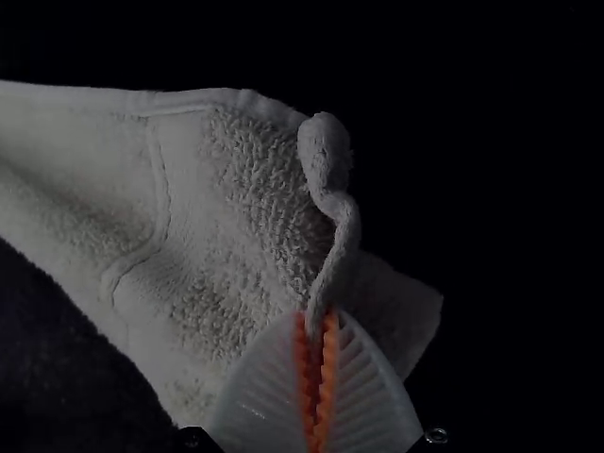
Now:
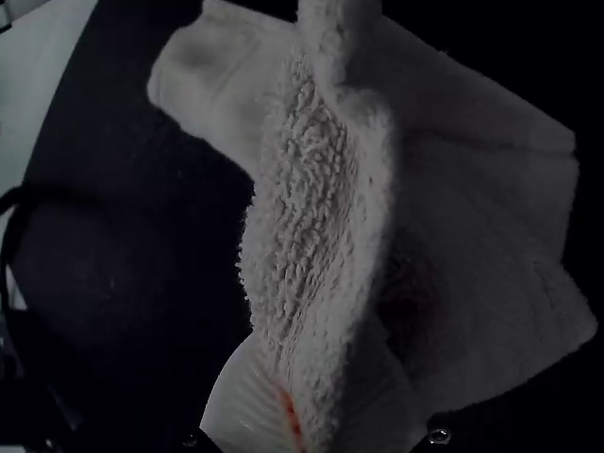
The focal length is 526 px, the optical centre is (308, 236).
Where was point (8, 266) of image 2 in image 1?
out of view
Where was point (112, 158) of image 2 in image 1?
out of view
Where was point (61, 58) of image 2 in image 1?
out of view
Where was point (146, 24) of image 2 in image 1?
out of view
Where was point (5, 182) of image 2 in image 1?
out of view
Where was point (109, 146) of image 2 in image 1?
out of view
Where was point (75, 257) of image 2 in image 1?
out of view
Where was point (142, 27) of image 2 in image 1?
out of view
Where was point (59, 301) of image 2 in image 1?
out of view
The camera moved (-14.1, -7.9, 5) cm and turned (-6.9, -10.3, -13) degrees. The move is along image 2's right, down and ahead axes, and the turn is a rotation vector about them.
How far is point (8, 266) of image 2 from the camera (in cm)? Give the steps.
In image 1: out of view, so can't triangulate
Depth ≈ 54.5 cm
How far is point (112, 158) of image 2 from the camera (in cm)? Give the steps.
In image 1: out of view, so can't triangulate
Depth ≈ 40.5 cm
